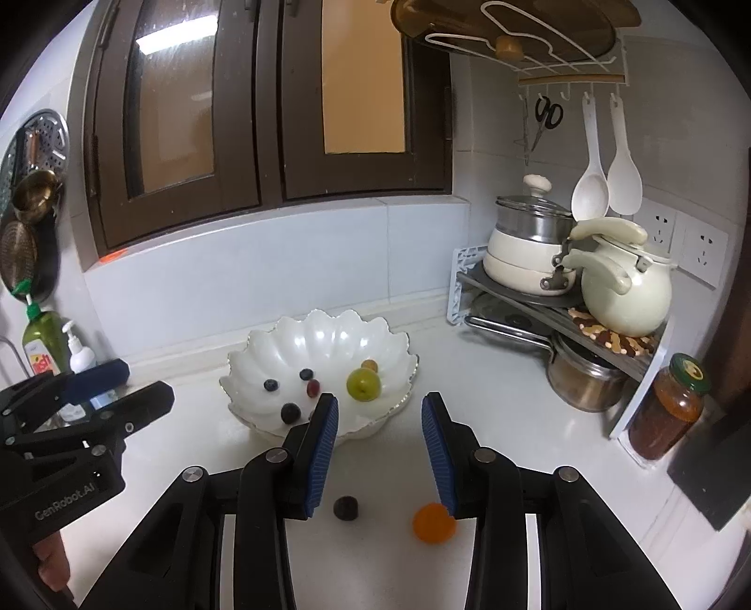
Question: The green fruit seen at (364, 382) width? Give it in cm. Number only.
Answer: 4.8

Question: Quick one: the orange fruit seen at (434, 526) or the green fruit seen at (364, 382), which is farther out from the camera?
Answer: green fruit

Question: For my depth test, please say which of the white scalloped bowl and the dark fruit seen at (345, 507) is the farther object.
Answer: white scalloped bowl

